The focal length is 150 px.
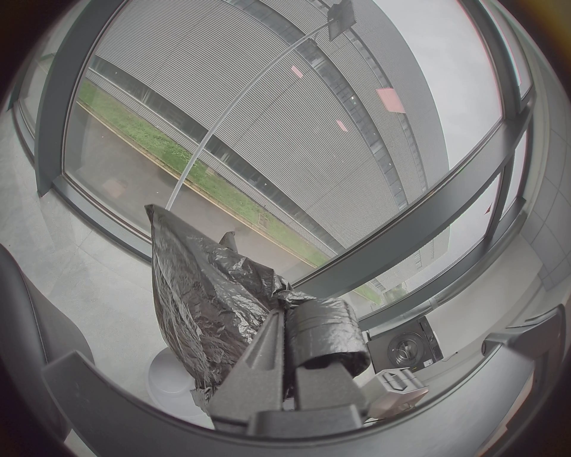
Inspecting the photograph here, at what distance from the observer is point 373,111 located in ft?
1.302

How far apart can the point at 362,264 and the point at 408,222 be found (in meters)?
0.286

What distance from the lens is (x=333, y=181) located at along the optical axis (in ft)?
1.636

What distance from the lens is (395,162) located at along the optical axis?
481 mm

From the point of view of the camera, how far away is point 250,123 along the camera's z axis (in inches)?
14.22

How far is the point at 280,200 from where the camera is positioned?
1.738 ft

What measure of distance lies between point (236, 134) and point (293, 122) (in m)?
0.161

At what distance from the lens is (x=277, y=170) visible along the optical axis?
0.459 meters

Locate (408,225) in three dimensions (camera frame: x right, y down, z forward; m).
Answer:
(0.546, -0.016, 0.573)

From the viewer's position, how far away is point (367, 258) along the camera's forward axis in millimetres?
652

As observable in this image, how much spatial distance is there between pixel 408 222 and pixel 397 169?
0.246 metres

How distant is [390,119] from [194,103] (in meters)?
0.632

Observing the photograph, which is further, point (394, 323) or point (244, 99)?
point (394, 323)

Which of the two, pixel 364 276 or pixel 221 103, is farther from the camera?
pixel 364 276

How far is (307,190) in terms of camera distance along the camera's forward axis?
51.3 centimetres

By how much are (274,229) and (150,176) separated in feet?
1.636

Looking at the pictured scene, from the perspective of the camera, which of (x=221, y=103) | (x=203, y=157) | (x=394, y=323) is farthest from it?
(x=394, y=323)

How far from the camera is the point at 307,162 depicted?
449 mm

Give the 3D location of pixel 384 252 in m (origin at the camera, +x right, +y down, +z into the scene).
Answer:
(0.437, 0.104, 0.605)

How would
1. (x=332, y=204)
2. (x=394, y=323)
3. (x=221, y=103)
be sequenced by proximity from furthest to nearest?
(x=394, y=323) → (x=332, y=204) → (x=221, y=103)

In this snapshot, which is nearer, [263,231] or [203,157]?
[203,157]

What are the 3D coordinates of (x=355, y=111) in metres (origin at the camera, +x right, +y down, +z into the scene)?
(0.219, -0.372, 0.388)

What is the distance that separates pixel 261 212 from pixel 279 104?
352 millimetres
